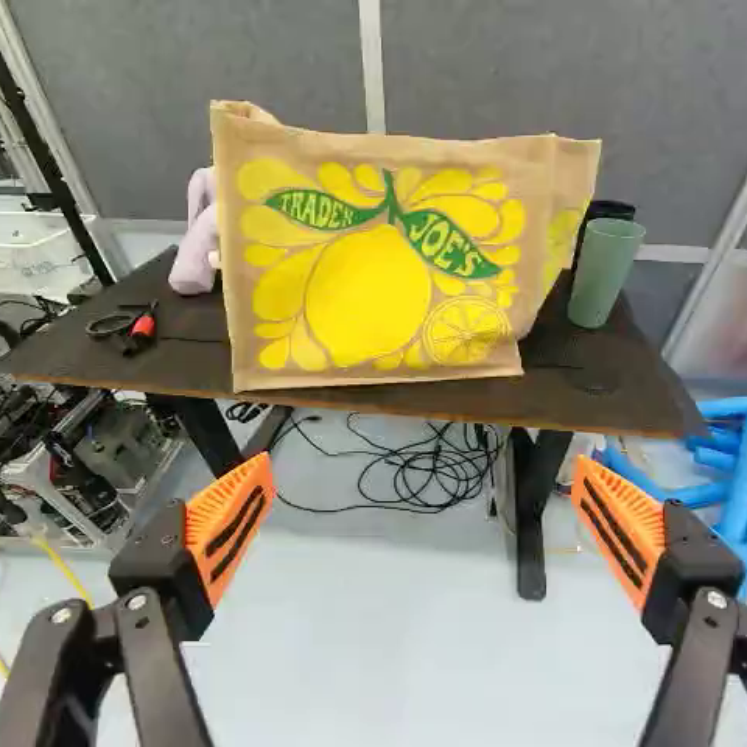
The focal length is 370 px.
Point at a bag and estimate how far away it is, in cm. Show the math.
Pixel: (380, 298)
Edge pixels: (379, 383), (405, 136)
Size in the image = sqrt((405 - 379)^2 + (383 - 136)^2) = 248 px
Physical size ≈ 31.3 cm
Depth = focal length * physical size / size in the image = 370 * 31.3 / 248 = 46.7 cm
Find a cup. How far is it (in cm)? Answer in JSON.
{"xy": [604, 273], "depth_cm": 63.2}
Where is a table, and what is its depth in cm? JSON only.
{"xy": [612, 408], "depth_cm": 53.3}
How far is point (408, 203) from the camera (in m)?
0.472
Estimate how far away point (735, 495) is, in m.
1.012
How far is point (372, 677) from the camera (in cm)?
80.2
